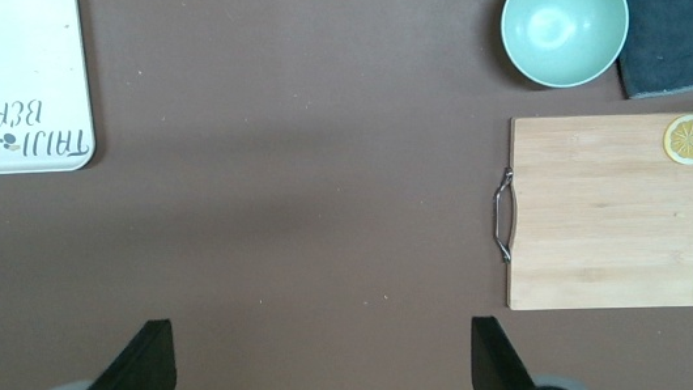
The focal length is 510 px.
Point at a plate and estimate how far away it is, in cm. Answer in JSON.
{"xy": [12, 94], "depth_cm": 59.6}
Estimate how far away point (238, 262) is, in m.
0.62
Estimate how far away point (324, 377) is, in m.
0.65
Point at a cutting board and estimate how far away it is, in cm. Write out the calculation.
Location: (613, 219)
Edges: (637, 115), (642, 306)
Size in pixels = √((642 − 637)² + (306 − 115)²) = 191 px
Real size ≈ 23.6 cm
Depth = focal length × real size / size in pixels = 510 × 23.6 / 191 = 63.0 cm
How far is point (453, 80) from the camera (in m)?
0.59
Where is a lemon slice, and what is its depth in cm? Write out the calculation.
Location: (689, 136)
Edges: (689, 115), (689, 164)
Size in pixels = 164 − 115 = 49 px
Real size ≈ 5.7 cm
Depth = focal length × real size / size in pixels = 510 × 5.7 / 49 = 59.3 cm
